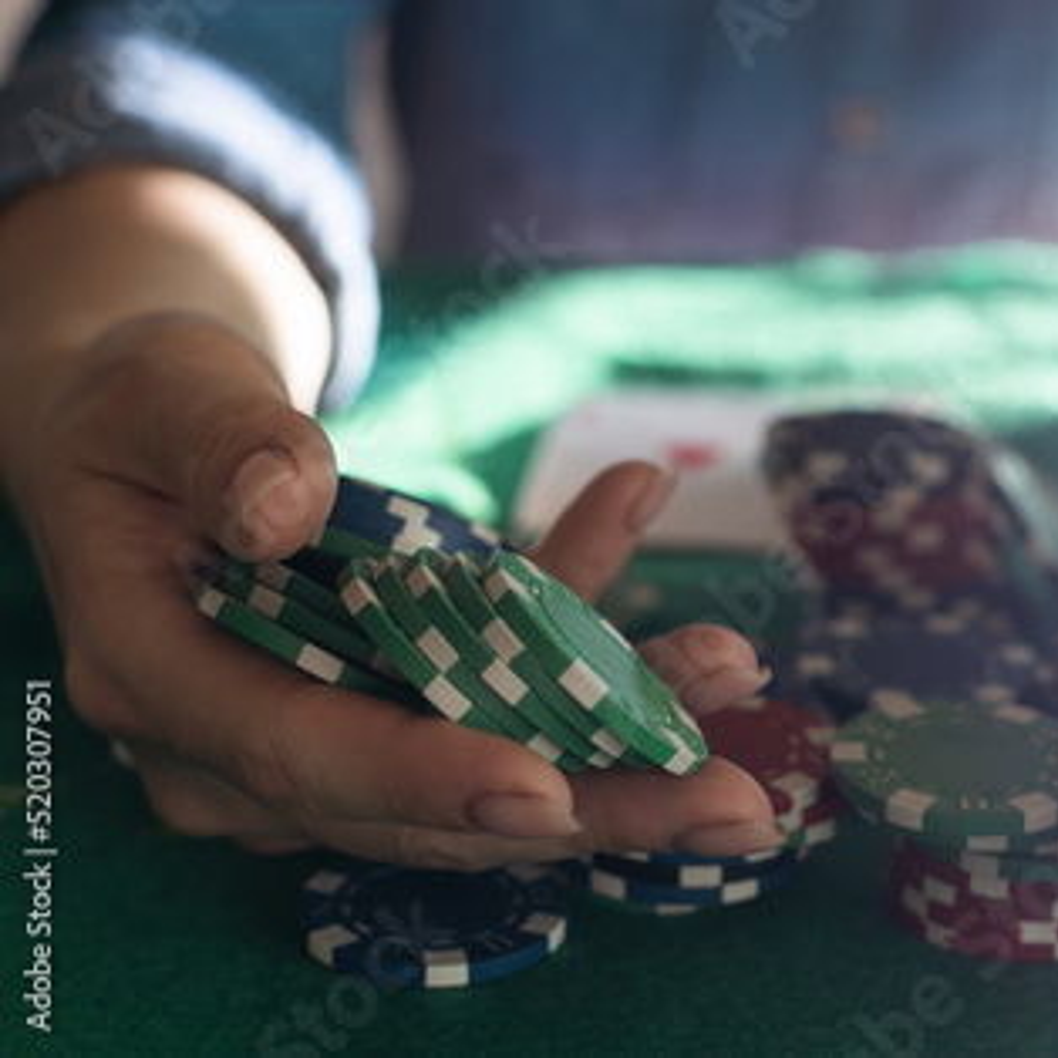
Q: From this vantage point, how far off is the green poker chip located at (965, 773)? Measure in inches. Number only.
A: 14.3
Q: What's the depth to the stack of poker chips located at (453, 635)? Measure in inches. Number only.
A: 12.4
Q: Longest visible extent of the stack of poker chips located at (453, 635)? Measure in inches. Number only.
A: 2.7
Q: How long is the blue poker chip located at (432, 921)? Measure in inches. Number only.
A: 1.4
